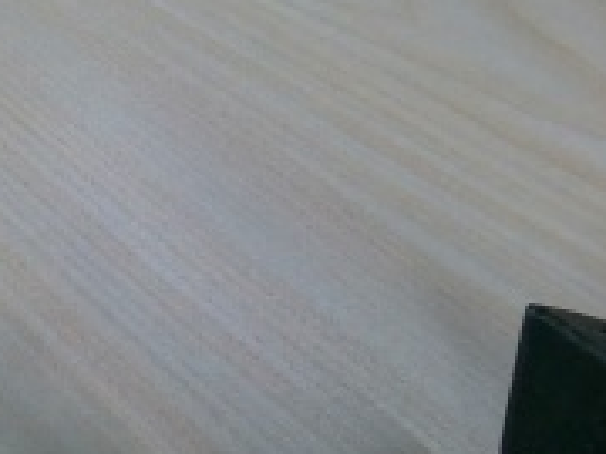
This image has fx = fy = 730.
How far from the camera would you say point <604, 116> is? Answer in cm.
16.5 centimetres
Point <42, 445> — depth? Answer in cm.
11.2 centimetres
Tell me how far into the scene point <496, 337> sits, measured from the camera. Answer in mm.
135 millimetres
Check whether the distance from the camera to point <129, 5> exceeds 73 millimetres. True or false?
true
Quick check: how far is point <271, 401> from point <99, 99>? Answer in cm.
7.3 centimetres
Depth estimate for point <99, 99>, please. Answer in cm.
15.0 centimetres
